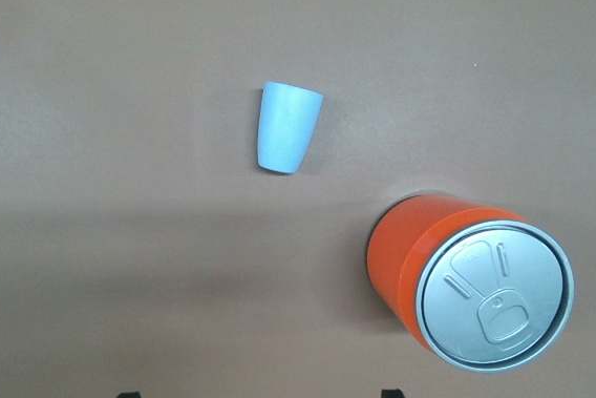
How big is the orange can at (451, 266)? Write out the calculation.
Physical span ~ 25.3 cm
Edges: (380, 219), (556, 336)
Span in pixels = sqrt((556 - 380)**2 + (336 - 219)**2) = 211 px
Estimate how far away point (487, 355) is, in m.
0.431
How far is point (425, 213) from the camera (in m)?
0.483
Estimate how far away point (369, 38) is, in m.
0.550
